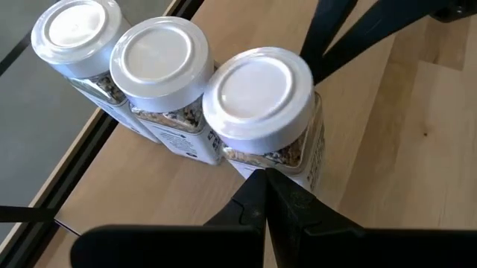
If this photo were mirrored left to right, would the white-capped jar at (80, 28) end up on the left half? No
Which direction would be a mistaken instruction for sliding from the lid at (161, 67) over to the white-capped jar in this image, right or left? Right
If someone blew on the lid from the side facing away from the middle of the photo, which way would it drift in the image, left or right? Right
